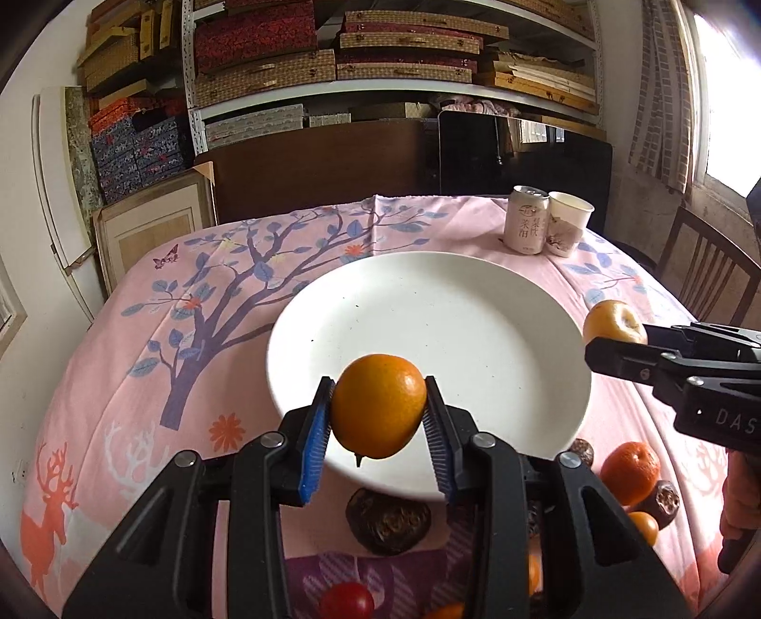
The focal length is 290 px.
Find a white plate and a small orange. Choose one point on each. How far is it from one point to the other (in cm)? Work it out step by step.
White plate: at (503, 351), depth: about 23.7 cm
Small orange: at (379, 396), depth: about 9.7 cm
Gap across the image: about 10.9 cm
Depth gap = 23.7 - 9.7 = 14.0 cm
Straight-line distance = sqrt(gap across the image^2 + depth gap^2) = sqrt(10.9^2 + 14.0^2) = 17.7 cm
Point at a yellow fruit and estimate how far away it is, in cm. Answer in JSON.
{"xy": [611, 319], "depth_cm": 11.7}
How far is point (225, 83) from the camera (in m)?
0.705
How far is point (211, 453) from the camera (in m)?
0.174
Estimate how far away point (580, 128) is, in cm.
93.1
